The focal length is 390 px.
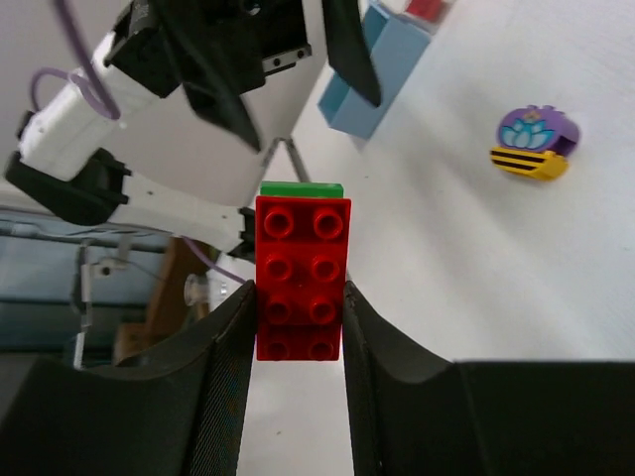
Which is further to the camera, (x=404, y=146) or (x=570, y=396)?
(x=404, y=146)

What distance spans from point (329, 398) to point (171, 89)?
0.483m

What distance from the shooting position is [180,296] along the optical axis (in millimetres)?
4328

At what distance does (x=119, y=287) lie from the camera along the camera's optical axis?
451.0 centimetres

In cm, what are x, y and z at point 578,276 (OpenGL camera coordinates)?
(22.1, -2.7, -32.5)

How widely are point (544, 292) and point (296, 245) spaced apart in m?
0.308

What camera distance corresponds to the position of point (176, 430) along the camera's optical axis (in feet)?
0.203

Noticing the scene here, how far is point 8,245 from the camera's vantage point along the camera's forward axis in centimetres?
367.8

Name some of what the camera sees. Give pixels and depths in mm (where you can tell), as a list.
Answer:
- red brick [302, 278]: 135 mm
- light blue container [387, 69]: 536 mm
- red lego [427, 8]

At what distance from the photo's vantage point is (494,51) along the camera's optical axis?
1.416 ft

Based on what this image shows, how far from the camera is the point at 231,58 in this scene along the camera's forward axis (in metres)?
0.270

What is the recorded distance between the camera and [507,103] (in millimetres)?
409

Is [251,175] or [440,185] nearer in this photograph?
[440,185]

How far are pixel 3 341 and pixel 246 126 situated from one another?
5.002 metres

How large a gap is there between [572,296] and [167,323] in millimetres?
4637

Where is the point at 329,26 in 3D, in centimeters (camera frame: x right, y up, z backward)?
(0.8, 15.0, -26.5)

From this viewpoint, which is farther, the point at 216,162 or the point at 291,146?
the point at 216,162

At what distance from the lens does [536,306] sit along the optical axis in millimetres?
354
